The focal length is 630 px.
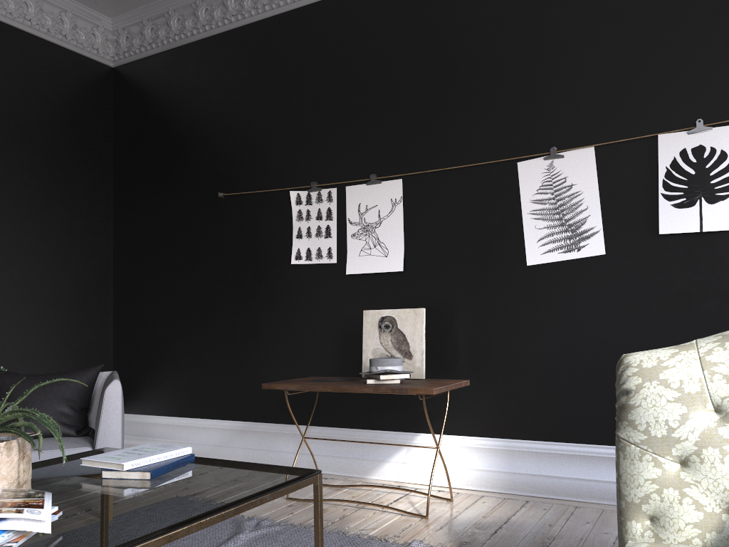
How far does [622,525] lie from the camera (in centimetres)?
188

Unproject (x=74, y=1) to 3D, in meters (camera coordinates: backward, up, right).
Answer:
(-5.43, 2.45, -2.50)

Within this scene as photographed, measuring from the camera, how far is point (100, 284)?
18.6 ft

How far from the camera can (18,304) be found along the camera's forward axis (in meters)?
4.99

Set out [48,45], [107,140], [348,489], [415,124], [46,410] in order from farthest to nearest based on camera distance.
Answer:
1. [107,140]
2. [48,45]
3. [415,124]
4. [348,489]
5. [46,410]

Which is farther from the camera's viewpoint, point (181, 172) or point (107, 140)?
point (107, 140)

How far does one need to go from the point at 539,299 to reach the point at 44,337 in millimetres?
3928

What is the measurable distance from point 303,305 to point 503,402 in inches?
65.0

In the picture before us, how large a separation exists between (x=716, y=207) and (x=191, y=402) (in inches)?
160

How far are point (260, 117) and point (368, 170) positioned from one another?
1.12 metres

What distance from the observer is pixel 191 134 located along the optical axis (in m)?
5.38

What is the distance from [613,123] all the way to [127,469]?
3191mm

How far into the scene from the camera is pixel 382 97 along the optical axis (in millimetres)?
4487

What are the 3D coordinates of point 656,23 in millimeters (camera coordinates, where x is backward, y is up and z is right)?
(-3627, 1511, 1679)

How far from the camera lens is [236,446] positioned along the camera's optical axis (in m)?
4.96

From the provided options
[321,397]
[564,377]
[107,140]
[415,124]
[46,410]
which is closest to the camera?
[46,410]

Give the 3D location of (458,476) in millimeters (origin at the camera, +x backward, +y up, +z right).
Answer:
(-4048, -1218, 605)

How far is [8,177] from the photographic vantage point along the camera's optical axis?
4974 mm

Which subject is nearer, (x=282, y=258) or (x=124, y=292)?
(x=282, y=258)

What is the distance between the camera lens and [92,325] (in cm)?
556

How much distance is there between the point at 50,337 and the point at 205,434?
1.51m

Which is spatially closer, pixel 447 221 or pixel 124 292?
pixel 447 221

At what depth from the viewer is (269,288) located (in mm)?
4902
